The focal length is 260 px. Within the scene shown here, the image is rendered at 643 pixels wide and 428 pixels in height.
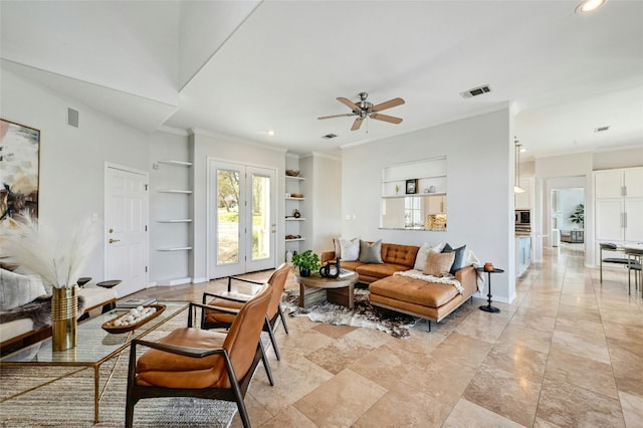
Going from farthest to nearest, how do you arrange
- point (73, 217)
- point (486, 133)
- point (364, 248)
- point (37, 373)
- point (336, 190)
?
point (336, 190) > point (364, 248) > point (486, 133) > point (73, 217) > point (37, 373)

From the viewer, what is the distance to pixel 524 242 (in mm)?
5953

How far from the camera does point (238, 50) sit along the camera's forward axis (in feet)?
8.73

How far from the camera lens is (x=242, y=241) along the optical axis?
5711 mm

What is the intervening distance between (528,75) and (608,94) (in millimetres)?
1630

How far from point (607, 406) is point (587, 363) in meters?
0.64

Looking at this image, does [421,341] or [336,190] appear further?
[336,190]

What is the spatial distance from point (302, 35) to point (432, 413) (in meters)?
3.19

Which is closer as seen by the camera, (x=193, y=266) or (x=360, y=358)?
(x=360, y=358)

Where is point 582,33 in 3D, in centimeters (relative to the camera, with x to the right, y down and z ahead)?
(235, -163, 237)

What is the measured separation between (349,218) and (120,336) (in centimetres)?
474

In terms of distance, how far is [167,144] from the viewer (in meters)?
5.02

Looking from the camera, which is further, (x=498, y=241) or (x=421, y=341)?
(x=498, y=241)

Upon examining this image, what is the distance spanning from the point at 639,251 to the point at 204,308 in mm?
6192

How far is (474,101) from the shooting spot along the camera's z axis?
3.79 m

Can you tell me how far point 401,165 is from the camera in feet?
17.3

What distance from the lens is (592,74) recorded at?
307 centimetres

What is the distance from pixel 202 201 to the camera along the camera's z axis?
5148mm

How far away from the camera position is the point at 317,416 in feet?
5.61

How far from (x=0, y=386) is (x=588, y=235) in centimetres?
1010

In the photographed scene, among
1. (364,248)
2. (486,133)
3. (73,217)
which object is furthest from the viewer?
(364,248)

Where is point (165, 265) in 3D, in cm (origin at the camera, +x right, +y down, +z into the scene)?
(-295, 98, 496)

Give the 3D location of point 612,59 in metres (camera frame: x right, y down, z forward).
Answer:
(3.07, -1.63, 2.77)
